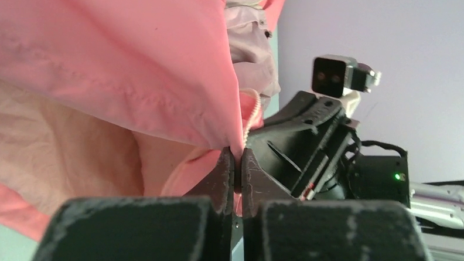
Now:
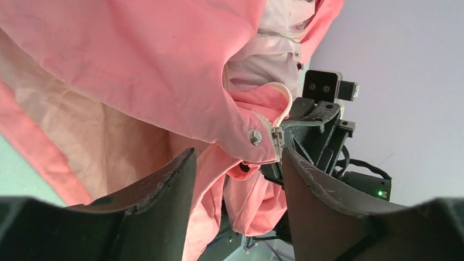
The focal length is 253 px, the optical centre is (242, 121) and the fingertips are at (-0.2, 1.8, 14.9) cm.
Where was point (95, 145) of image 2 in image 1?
[50, 170]
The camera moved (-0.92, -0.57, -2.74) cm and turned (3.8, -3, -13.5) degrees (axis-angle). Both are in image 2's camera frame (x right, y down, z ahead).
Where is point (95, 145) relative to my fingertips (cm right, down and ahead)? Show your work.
Same point in image 1: (50, 170)
Lens distortion: small
Corrected for the turn = (50, 170) rotated by (-3.8, 3, 13.5) degrees = (61, 142)
Shift in x = 61 - 95 = -34 px
Pixels from centre = 61 - 242 = -181 px
Depth = (focal length × move right - pixels from centre × move ahead) / shift = (253 × (-0.92) - (-181) × (-2.74)) / (-34) = (-232.76 - 495.94) / (-34) = -728.7 / (-34) = 21.4 cm
Right of the camera ≈ -12.6 cm
Down from the camera ≈ 2.1 cm
Offset = (right, down, depth) - fingertips = (-12.6, 2.1, 21.4) - (-0.2, 1.8, 14.9) = (-12.4, 0.3, 6.5) cm
Is that point where the fingertips would close? no
